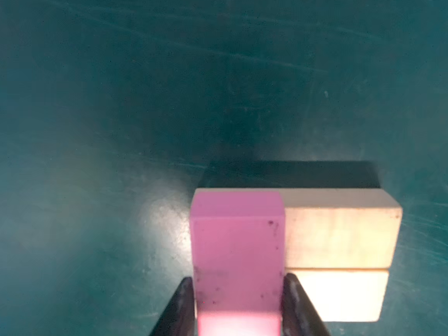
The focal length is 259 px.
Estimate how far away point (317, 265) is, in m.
0.096
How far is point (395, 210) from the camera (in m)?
0.090
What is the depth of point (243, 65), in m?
0.093
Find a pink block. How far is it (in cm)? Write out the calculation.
Pixel: (238, 244)
Edge pixels: (193, 268), (284, 268)
Apparent size = 284 − 193 = 91 px
Real size ≈ 2.9 cm
Depth = focal length × real size ÷ apparent size = 259 × 2.9 ÷ 91 = 8.3 cm
